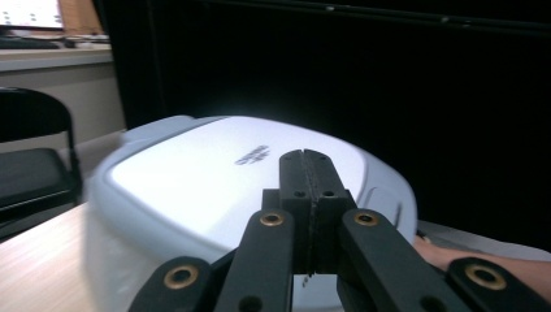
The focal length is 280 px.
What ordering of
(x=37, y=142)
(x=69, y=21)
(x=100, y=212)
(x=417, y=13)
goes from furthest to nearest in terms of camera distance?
(x=69, y=21)
(x=37, y=142)
(x=417, y=13)
(x=100, y=212)

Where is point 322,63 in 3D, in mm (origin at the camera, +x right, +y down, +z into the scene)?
(200, -396, 1196)

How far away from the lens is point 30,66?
4.223 feet

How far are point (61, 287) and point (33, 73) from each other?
137.9cm

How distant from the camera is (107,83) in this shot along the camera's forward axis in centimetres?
163.5

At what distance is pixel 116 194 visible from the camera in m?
0.161

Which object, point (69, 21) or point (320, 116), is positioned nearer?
point (320, 116)

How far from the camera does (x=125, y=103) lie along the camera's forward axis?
57.49 inches

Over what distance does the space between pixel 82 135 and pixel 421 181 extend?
5.905 feet

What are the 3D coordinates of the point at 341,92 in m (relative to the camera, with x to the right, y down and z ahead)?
(0.282, -0.273, 1.215)

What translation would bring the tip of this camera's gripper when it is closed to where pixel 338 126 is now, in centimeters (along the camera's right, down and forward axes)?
(27.6, -14.2, 117.1)

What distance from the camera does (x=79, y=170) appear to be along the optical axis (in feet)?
3.389

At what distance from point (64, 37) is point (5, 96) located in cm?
115.1

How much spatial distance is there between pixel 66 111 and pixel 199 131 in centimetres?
85.5

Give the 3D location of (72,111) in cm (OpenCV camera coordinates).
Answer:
(-109.4, -24.2, 150.4)

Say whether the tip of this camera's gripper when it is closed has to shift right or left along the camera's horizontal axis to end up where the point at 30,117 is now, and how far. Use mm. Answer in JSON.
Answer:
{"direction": "left", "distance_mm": 711}

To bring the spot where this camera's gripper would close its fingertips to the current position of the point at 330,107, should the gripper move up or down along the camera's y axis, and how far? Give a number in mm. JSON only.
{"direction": "up", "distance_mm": 226}

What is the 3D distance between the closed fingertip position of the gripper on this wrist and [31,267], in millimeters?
472

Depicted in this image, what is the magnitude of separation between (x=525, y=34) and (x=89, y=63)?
74.08 inches

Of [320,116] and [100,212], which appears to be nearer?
[100,212]

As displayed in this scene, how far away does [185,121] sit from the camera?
260 mm

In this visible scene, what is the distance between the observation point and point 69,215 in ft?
1.602

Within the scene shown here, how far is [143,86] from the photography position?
1.484 meters

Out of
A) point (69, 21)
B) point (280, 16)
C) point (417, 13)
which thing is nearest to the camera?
point (417, 13)

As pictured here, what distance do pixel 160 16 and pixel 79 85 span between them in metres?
0.581

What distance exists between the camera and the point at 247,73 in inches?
54.00
